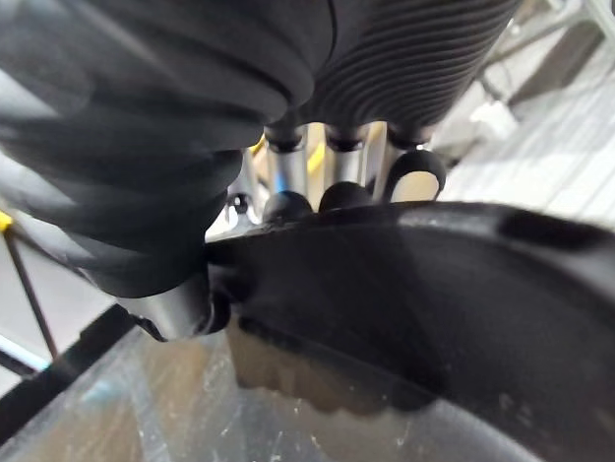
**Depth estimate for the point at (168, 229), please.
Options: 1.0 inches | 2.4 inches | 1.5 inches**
2.4 inches

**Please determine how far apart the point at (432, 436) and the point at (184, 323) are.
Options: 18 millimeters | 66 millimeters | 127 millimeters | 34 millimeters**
66 millimeters

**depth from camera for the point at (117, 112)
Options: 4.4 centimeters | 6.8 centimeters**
4.4 centimeters

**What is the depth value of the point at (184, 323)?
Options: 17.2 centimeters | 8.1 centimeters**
8.1 centimeters

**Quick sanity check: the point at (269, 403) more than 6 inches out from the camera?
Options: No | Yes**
No

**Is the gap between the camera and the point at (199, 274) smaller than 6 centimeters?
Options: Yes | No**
No

